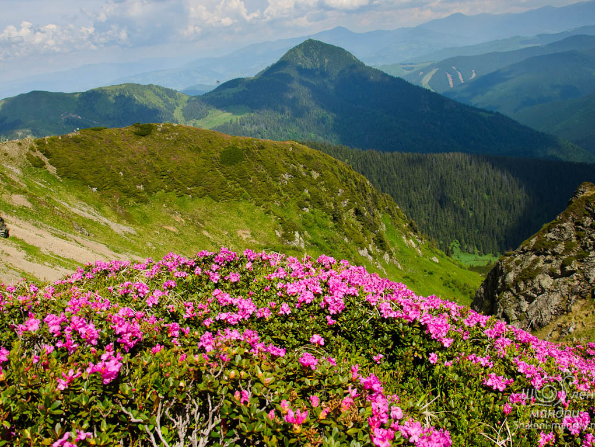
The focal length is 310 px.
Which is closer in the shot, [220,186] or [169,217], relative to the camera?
[169,217]

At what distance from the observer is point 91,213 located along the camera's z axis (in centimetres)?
4448

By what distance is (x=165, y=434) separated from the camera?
15.5ft

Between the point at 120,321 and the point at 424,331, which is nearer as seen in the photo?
the point at 120,321

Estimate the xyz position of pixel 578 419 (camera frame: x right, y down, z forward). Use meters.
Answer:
(6.22, 4.36, 7.27)

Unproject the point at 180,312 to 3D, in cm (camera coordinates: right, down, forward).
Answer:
(-308, 233, 808)

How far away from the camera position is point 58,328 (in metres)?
5.99

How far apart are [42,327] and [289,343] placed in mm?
5360

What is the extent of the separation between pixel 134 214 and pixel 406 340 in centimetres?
5011

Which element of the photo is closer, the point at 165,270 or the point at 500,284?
the point at 165,270

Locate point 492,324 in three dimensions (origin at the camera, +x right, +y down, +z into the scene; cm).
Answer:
(619, 323, 1033)

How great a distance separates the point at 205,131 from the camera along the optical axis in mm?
75893

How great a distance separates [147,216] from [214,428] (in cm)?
5038

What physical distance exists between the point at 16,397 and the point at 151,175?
59512 mm

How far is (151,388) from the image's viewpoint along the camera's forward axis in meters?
4.90

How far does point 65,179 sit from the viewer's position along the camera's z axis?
4861 cm

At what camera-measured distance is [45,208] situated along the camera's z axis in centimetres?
3898

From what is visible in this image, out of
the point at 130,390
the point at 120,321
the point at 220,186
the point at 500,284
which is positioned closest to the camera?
the point at 130,390

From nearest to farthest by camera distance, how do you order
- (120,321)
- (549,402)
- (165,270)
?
1. (120,321)
2. (549,402)
3. (165,270)

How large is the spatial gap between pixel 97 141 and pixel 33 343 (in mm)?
66302

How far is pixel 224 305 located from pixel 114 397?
358 cm

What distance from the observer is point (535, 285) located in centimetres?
4451

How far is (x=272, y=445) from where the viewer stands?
4.10 metres
